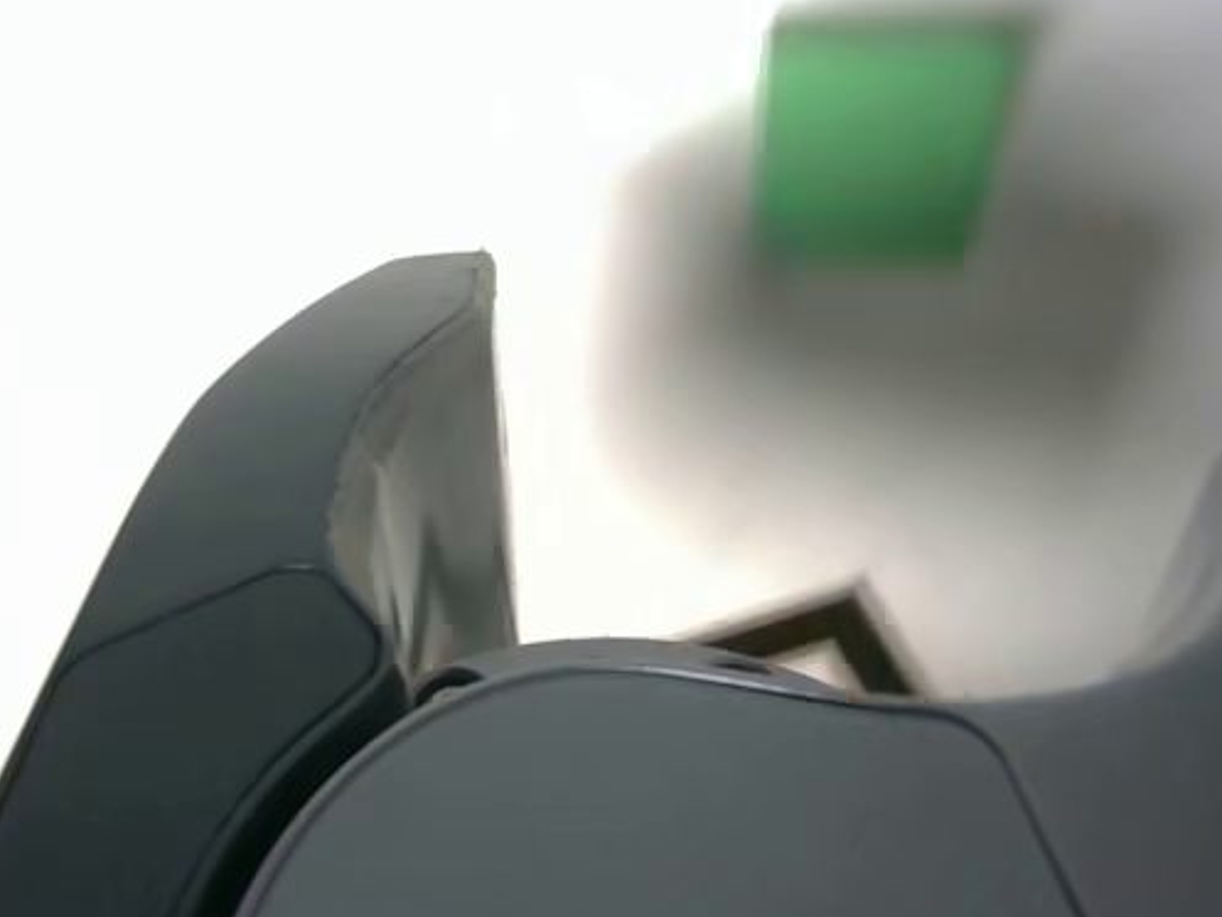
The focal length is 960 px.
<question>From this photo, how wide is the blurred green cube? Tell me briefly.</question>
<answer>Around 4.9 centimeters across.</answer>
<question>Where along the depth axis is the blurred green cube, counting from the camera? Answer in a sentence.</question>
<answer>I'd estimate 20.4 centimeters.</answer>
